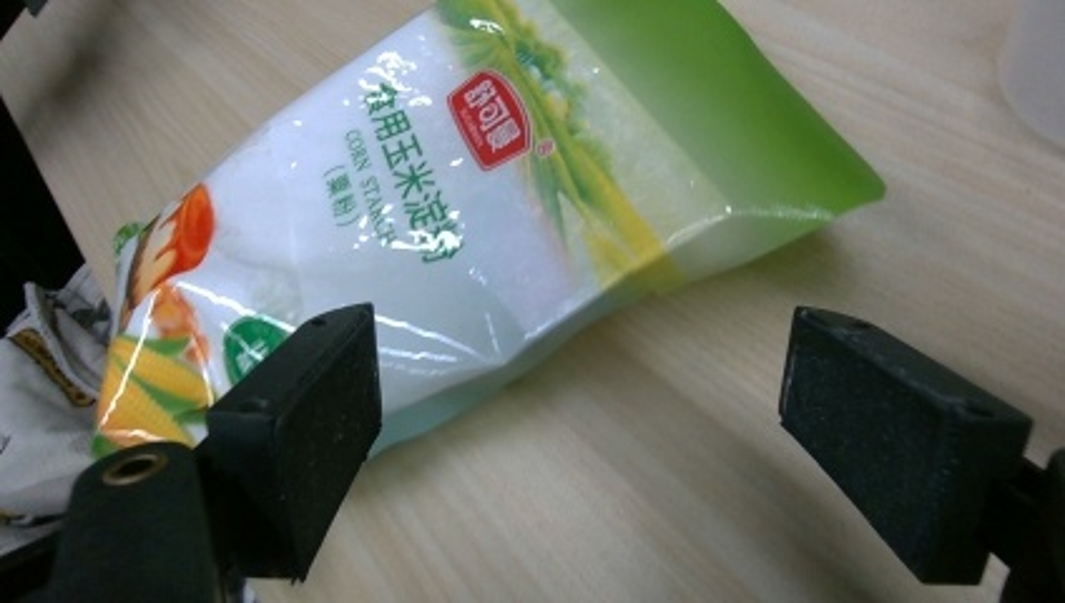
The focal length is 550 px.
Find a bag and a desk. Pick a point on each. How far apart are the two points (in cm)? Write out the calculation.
Bag: pixel (478, 214), depth ≈ 14.2 cm
Desk: pixel (654, 478), depth ≈ 13.3 cm
Offset in the image plane ≈ 7.9 cm
Depth offset = 14.2 - 13.3 = 0.9 cm
Total distance = sqrt(offset in the image plane^2 + depth offset^2) = sqrt(7.9^2 + 0.9^2) = 8.0 cm
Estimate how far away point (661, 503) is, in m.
0.13
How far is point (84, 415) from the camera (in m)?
0.27
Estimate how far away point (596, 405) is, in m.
0.14
